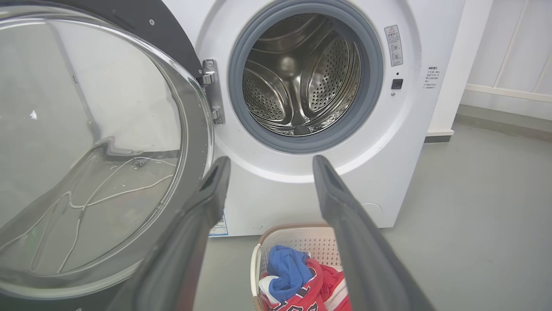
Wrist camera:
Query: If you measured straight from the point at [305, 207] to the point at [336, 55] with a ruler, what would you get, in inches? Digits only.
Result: 22
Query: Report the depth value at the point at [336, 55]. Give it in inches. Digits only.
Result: 30
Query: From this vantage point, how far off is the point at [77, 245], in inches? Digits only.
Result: 9
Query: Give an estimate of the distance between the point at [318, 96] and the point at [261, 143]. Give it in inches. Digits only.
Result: 17
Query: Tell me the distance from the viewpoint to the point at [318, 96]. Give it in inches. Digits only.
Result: 33
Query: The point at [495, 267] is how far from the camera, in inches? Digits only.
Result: 22
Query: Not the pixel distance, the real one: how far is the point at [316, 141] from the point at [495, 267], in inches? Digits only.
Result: 25
